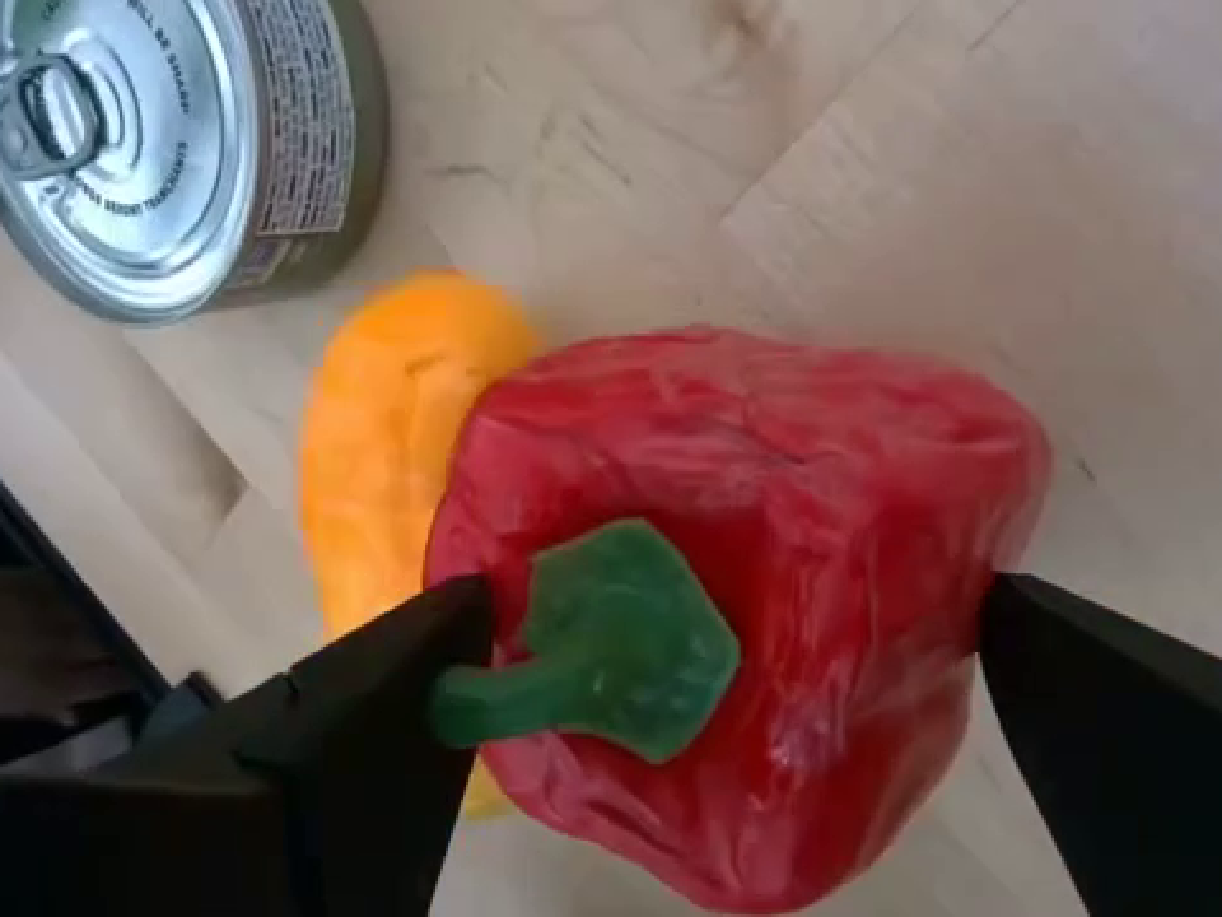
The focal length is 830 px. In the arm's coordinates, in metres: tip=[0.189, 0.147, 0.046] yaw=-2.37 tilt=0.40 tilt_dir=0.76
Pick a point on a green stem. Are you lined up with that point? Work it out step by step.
Green stem: pixel (640, 643)
Going straight down, the gripper lands at: (731, 600)
Gap right in the picture ≈ -0.003 m
Gap up in the picture ≈ 0.007 m (measured in the arm's xy plane; from this camera angle, the point appears below the landing spot)
Picture right, in the arm's axes = (cos(yaw), sin(yaw)) = (cos(-2.37), sin(-2.37)) = (-0.717, -0.697)
Picture up, in the arm's axes = (-sin(yaw), cos(yaw)) = (0.697, -0.717)
Move = gap right × picture right + gap up × picture up = -0.003 × (-0.717, -0.697) + 0.007 × (0.697, -0.717) = (0.007, -0.003) m
New position = tip + move = (0.189, 0.147) + (0.007, -0.003) = (0.196, 0.144) m
Length of the move = √(0.007² + (-0.003)²) = 0.008 m
Lined up (within 0.02 m)? 0.008 < 0.02, so yes
